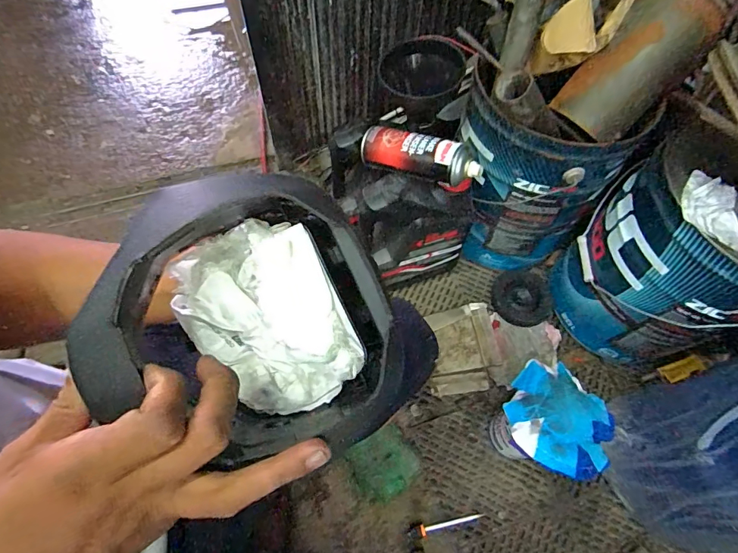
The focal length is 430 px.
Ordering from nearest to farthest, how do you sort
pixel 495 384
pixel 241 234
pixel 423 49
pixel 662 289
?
pixel 241 234
pixel 662 289
pixel 423 49
pixel 495 384

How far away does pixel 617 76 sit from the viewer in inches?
24.59

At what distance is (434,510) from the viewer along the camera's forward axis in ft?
2.418

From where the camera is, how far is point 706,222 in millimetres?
539

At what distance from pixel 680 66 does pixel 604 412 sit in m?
0.490

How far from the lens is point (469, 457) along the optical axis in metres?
0.771

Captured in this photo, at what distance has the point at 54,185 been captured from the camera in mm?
1076

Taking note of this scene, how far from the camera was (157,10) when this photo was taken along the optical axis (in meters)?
1.394

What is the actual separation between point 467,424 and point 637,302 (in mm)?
353

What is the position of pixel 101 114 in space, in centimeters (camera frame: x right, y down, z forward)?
(-72.1, -43.8, 116.7)

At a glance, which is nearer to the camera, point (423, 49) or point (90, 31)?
point (423, 49)

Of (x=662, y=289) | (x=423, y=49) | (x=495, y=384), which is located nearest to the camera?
(x=662, y=289)

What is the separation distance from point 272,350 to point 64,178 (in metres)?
1.098

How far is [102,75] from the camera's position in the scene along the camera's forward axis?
4.081 ft

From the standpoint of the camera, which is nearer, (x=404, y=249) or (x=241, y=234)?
(x=241, y=234)

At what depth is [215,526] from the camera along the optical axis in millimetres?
742

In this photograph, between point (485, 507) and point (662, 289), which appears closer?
point (662, 289)

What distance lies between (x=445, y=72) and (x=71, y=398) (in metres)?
0.708

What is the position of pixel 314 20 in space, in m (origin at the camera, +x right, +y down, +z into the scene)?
(-0.100, -0.464, 0.786)

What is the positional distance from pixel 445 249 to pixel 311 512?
0.519m

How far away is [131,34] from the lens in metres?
1.343

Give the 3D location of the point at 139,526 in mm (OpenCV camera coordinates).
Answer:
(-113, 123, 213)

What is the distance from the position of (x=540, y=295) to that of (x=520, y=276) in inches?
2.24
